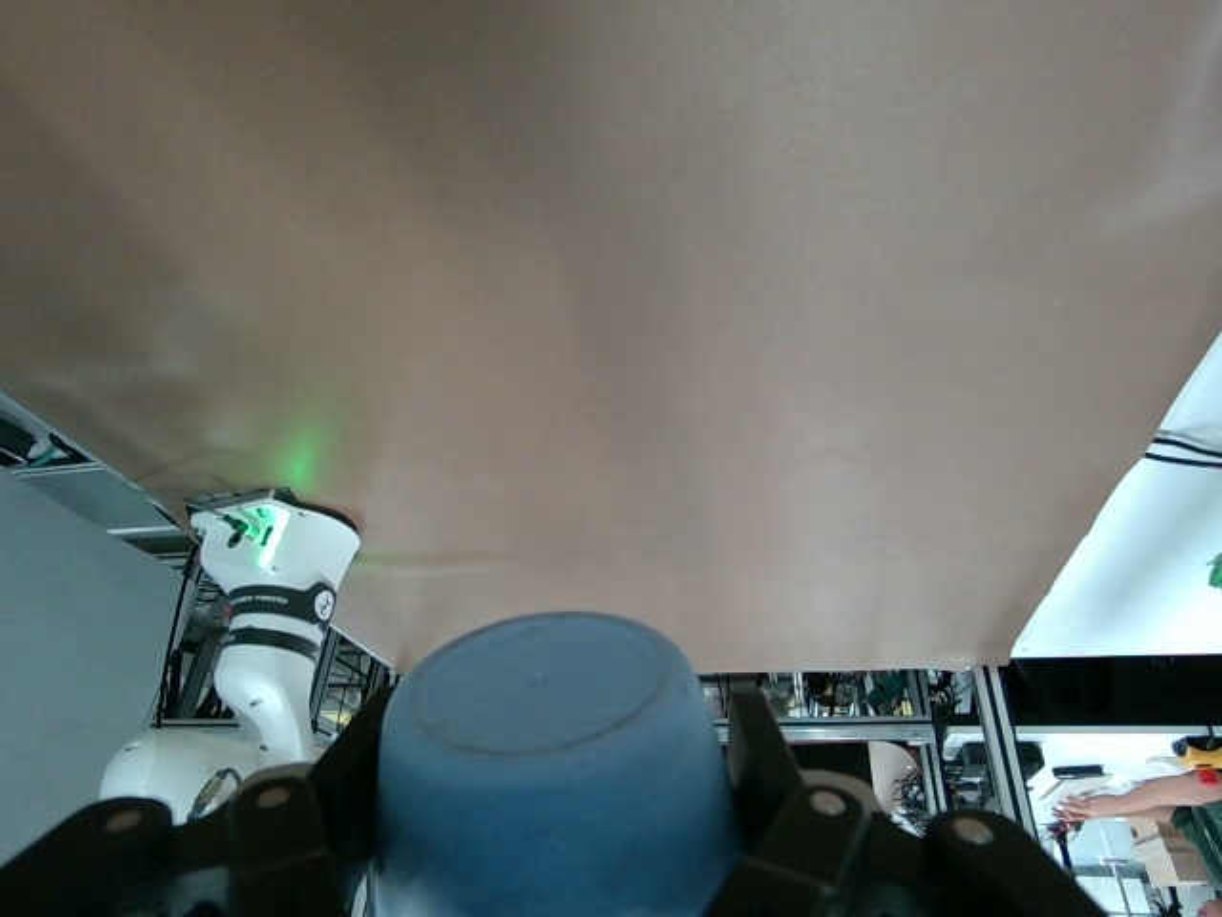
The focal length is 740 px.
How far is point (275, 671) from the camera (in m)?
0.869
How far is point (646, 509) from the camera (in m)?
0.918
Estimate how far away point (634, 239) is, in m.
0.564
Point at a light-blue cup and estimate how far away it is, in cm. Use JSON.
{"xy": [554, 782], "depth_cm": 10.7}
